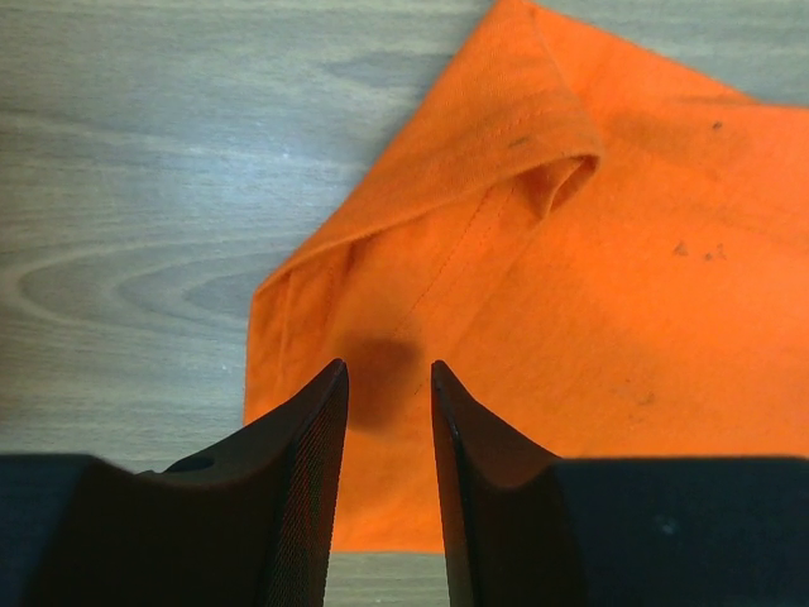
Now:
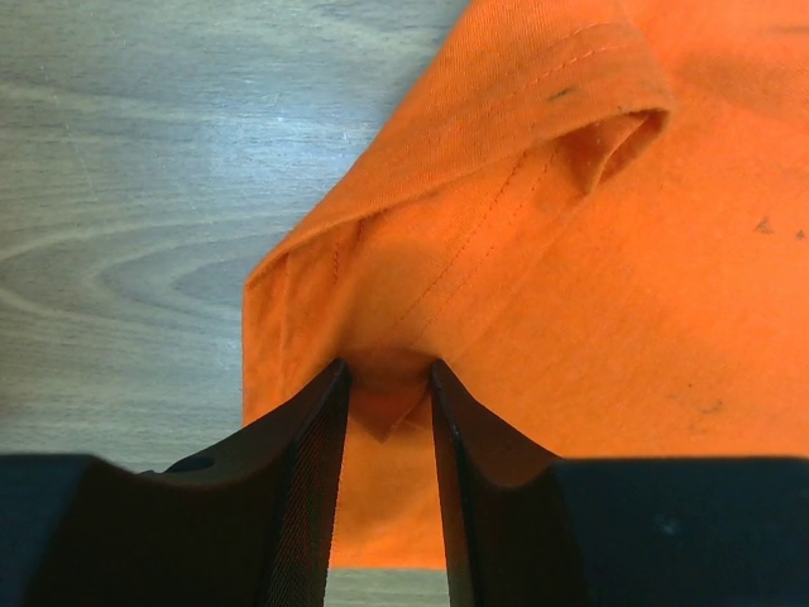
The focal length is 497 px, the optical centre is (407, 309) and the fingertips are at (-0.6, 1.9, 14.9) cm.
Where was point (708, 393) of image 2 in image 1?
[642, 388]
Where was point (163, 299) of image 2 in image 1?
[175, 308]
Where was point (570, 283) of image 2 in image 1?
[529, 295]
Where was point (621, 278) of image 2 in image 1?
[570, 291]
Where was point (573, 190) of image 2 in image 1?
[530, 215]
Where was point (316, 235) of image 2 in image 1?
[320, 253]
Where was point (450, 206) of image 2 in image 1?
[433, 229]
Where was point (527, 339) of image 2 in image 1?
[494, 342]
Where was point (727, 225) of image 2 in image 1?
[652, 248]
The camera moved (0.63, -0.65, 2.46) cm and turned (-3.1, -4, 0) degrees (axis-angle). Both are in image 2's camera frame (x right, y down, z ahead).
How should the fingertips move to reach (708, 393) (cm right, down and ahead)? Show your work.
In image 1: (642, 388)
Lens distortion: small
Corrected for the turn = (642, 388) rotated by (3.1, 4, 0) degrees = (684, 363)
Parallax in y = 363 - 393 = -30 px
Pixels from centre = 363 - 309 = 54 px
Depth = (focal length * move down - pixels from centre * move ahead) / parallax = (497 * (-0.65) - 54 * 2.46) / (-30) = (-323.05 - 132.84) / (-30) = -455.89 / (-30) = 15.2 cm
Right of the camera = (x - centre x) * depth / focal length = (708 - 407) * 15.2 / 497 = 9.2 cm
Down from the camera = (y - centre y) * depth / focal length = (393 - 309) * 15.2 / 497 = 2.6 cm
Offset = (right, down, depth) - fingertips = (9.2, 2.6, 15.2) - (-0.6, 1.9, 14.9) = (9.8, 0.7, 0.3) cm
Would closing now pinch that exact spot? no
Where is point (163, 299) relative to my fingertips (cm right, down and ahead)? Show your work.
In image 1: (175, 308)
Lens distortion: small
Corrected for the turn = (175, 308) rotated by (3.1, 4, 0) degrees = (216, 281)
Parallax in x = 216 - 163 = 53 px
Pixels from centre = 216 - 407 = -191 px
Depth = (focal length * move right - pixels from centre * move ahead) / parallax = (497 * 0.63 - (-191) * 2.46) / 53 = (313.11 - (-469.86)) / 53 = 782.97 / 53 = 14.8 cm
Right of the camera = (x - centre x) * depth / focal length = (163 - 407) * 14.8 / 497 = -7.3 cm
Down from the camera = (y - centre y) * depth / focal length = (299 - 309) * 14.8 / 497 = -0.3 cm
Offset = (right, down, depth) - fingertips = (-7.3, -0.3, 14.8) - (-0.6, 1.9, 14.9) = (-6.7, -2.2, -0.1) cm
Would closing now pinch that exact spot? no
